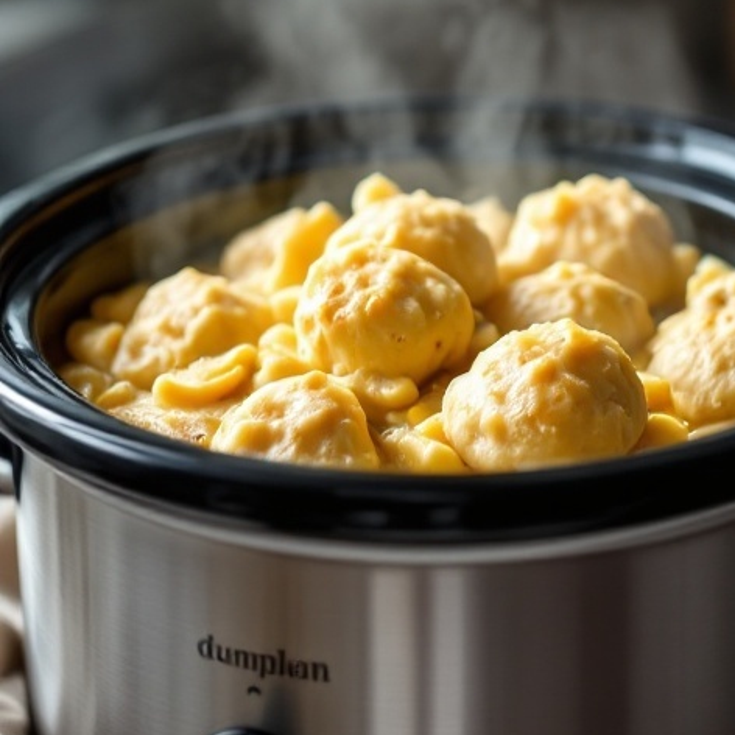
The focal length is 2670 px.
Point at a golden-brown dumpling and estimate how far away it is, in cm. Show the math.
Location: (545, 400)
Edges: (443, 419), (640, 382)
Apparent size = √((640 - 443)² + (419 - 382)²) = 200 px
True size ≈ 5.8 cm
Distance from the camera = focal length × true size / apparent size = 2670 × 5.8 / 200 = 77.4 cm
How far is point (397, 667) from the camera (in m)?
0.73
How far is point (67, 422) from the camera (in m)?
0.74
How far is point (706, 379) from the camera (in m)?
0.82
